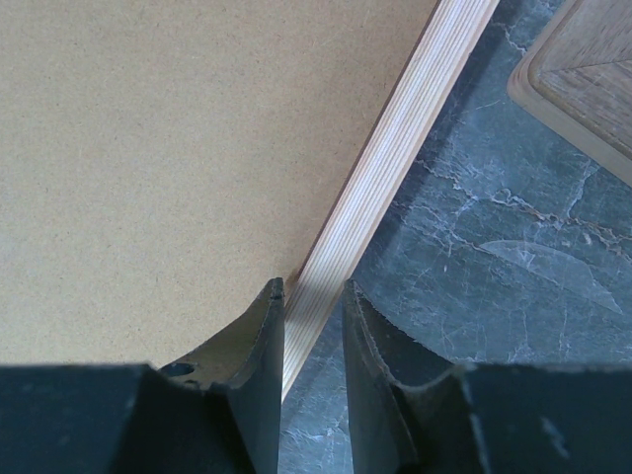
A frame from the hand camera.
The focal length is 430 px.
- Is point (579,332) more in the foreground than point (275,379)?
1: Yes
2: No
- 2
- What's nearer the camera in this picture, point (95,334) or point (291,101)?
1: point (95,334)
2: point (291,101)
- 2
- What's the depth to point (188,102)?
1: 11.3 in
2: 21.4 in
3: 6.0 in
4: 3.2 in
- 3
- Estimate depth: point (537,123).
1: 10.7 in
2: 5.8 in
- 2
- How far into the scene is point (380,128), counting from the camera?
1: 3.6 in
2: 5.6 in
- 2
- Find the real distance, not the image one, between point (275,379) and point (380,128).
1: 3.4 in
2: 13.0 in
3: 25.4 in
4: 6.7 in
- 1
